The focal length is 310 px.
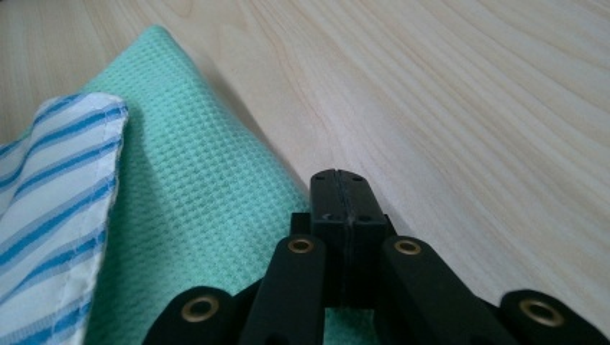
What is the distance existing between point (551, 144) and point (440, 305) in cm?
10.7

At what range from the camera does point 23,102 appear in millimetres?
158

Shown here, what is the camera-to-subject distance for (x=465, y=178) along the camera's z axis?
0.12m

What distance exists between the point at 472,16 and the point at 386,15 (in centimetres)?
4.3

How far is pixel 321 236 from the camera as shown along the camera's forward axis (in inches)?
2.90

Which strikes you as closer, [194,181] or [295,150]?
[194,181]

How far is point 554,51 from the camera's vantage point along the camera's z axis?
0.464ft

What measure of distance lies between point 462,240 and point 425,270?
57 millimetres

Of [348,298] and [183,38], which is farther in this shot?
[183,38]

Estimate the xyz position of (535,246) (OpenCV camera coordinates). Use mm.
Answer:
(78, 25, 105)

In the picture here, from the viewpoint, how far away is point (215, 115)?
0.354 feet

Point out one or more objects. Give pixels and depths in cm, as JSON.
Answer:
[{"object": "green cloth", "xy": [194, 194], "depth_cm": 9.6}]

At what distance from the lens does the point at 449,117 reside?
0.13m

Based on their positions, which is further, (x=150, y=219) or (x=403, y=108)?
(x=403, y=108)

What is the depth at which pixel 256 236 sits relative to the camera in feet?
0.30

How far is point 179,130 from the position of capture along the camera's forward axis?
10.3 cm

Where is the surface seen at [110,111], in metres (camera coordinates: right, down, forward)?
(-0.066, -0.021, 0.106)
